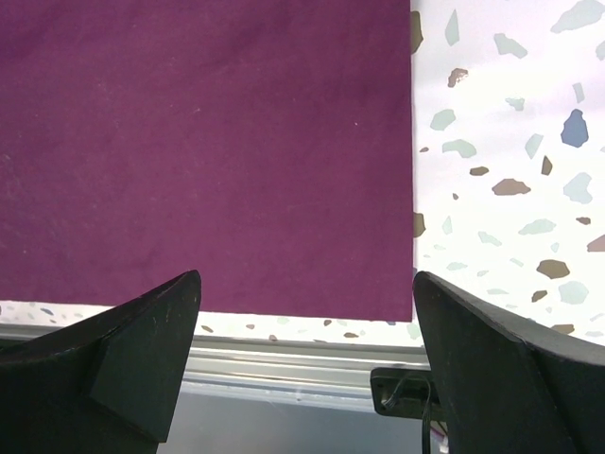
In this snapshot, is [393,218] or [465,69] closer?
[465,69]

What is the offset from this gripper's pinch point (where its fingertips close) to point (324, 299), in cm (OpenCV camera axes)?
(1.4, 3.8, 16.3)

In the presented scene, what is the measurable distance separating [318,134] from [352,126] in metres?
0.022

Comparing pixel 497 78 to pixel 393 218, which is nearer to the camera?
pixel 497 78

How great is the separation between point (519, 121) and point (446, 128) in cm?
3.8

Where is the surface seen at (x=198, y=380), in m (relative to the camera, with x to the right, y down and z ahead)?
(-0.132, 0.176, 0.441)

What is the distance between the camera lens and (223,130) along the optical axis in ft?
0.784

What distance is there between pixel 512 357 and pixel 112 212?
0.309 meters

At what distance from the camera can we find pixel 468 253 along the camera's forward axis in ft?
0.844

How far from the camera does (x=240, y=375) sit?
1.357 feet

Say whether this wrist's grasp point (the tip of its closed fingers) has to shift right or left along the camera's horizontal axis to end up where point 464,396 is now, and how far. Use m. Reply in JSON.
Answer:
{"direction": "right", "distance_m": 0.044}

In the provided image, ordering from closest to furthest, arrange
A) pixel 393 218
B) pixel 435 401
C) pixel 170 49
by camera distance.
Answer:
pixel 170 49
pixel 393 218
pixel 435 401

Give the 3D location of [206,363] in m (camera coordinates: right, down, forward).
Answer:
(-0.116, 0.147, 0.416)

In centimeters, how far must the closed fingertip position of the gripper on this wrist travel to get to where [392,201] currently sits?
11.7

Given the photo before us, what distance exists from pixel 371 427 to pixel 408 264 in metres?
0.240

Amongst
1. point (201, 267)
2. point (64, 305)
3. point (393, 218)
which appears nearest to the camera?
point (393, 218)

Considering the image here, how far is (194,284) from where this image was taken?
0.141 m

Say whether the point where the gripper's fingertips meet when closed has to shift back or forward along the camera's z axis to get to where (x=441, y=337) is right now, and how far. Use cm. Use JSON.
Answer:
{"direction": "back", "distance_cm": 3.2}

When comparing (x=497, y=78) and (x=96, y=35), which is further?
(x=96, y=35)

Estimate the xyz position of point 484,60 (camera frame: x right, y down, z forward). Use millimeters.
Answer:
(89, -88, 187)

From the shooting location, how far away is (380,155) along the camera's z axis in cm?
22.8

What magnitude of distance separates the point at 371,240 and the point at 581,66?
0.497 feet

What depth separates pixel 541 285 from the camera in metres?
0.261

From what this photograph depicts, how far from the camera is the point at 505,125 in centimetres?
20.3

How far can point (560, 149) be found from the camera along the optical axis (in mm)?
205

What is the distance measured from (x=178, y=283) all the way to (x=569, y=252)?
0.243m

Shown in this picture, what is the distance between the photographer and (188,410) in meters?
0.496
